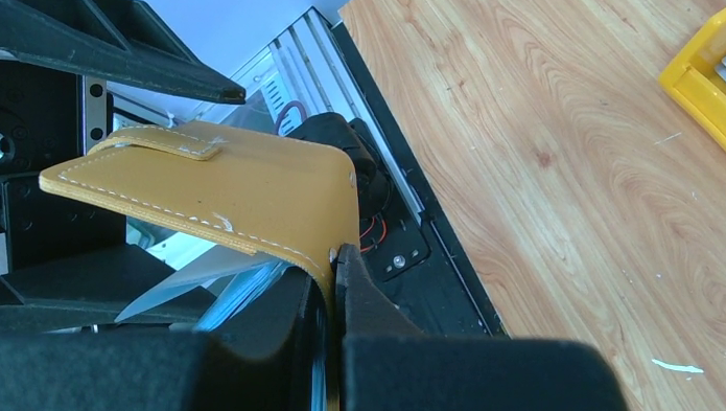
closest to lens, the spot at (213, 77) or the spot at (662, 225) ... The spot at (213, 77)
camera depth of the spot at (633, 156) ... 417 millimetres
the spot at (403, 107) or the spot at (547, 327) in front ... The spot at (547, 327)
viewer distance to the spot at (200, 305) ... 169 millimetres
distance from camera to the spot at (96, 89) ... 196 millimetres
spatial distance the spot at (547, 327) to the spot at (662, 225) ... 134 millimetres
